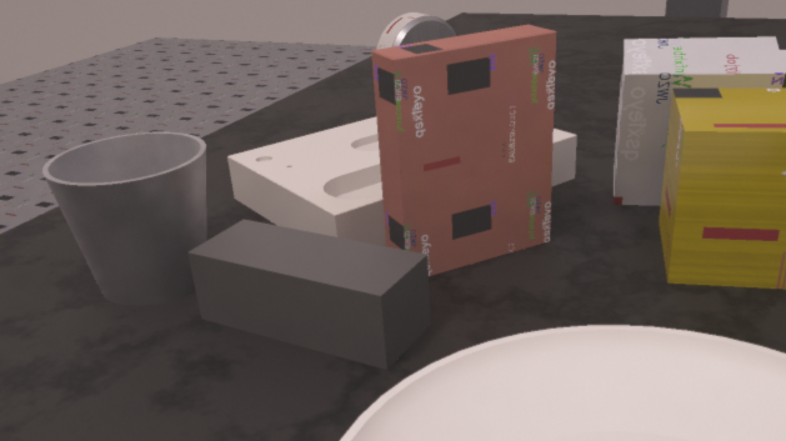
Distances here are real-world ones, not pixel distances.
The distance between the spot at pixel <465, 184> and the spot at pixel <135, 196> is 18 cm.
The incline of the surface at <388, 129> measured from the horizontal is 90°.
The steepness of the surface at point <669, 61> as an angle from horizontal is 17°.
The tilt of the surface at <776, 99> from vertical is 90°.
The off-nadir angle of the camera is 66°.
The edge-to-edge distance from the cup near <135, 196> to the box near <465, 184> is 10 cm.
